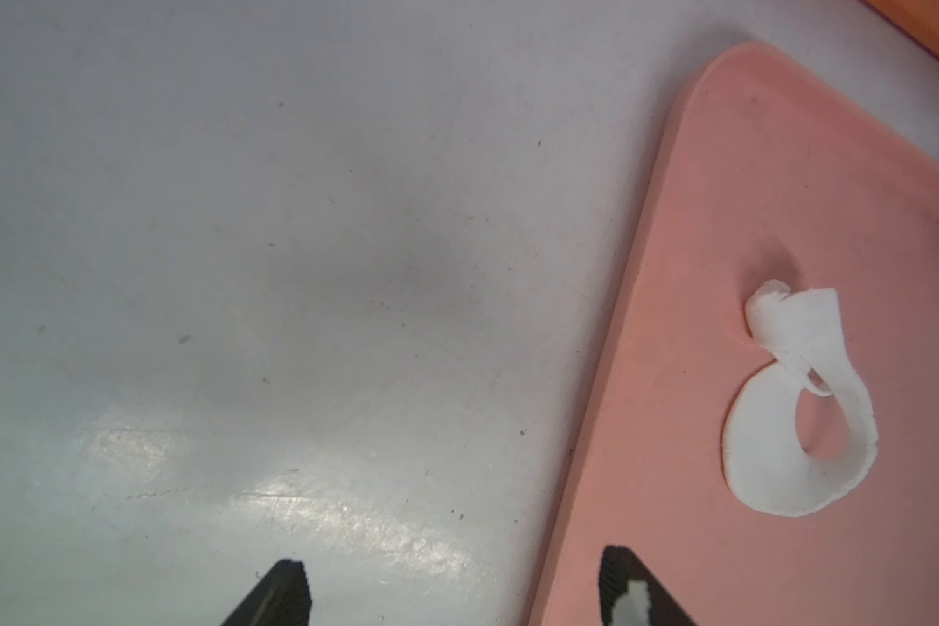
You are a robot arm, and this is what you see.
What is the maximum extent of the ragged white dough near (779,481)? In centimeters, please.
10.0 cm
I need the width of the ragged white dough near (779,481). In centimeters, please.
6.2 cm
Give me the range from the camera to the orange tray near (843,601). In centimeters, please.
25.2 cm
